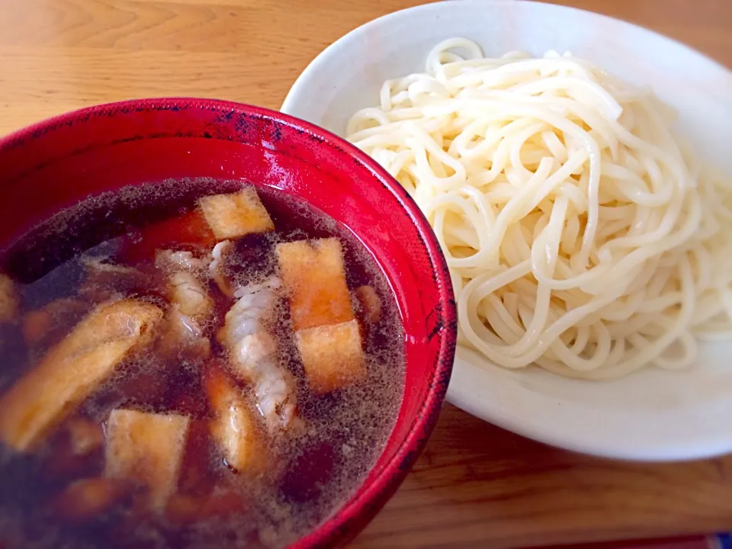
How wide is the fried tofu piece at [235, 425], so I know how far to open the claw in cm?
1.4
